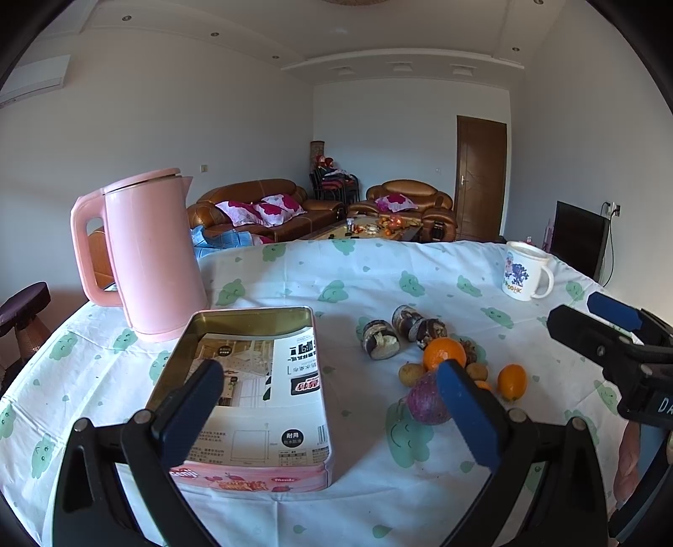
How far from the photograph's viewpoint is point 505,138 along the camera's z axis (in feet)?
9.71

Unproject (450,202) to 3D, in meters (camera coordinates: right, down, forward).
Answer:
(1.845, -1.310, 3.465)

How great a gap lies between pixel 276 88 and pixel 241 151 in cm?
138.5

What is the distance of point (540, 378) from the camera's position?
0.22 meters

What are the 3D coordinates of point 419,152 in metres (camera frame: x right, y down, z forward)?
(1.503, -2.263, 3.670)

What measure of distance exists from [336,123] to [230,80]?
2.21 metres

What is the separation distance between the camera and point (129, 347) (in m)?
0.28

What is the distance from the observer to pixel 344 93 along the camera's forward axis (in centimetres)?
368.2

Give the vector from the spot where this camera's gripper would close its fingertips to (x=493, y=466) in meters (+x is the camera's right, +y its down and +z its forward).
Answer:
(0.049, 0.019, -0.079)

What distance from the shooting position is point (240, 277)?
1.432 feet

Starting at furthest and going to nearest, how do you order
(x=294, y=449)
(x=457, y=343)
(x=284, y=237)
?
1. (x=284, y=237)
2. (x=457, y=343)
3. (x=294, y=449)

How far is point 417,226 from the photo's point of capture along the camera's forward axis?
2.35 meters

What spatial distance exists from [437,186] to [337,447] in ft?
14.51

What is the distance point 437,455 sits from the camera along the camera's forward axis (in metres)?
0.17

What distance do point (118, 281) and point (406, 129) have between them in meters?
4.54

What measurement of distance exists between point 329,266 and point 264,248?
0.421ft

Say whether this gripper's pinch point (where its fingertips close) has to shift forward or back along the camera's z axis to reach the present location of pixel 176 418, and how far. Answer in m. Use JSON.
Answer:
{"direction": "back", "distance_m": 0.067}

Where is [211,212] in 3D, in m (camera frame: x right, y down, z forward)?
(-1.165, -0.746, 2.286)

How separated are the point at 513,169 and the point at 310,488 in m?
4.64

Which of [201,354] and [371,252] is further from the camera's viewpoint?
[371,252]

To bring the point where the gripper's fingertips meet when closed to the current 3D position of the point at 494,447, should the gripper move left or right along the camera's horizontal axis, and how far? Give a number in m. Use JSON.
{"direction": "right", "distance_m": 0.050}

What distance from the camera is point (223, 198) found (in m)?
2.52

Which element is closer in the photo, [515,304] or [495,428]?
[495,428]

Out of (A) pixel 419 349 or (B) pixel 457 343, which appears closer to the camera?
(B) pixel 457 343

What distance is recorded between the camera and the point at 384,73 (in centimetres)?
309.7

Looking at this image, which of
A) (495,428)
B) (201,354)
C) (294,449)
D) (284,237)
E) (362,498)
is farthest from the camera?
(284,237)

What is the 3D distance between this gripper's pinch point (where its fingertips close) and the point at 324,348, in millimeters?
180
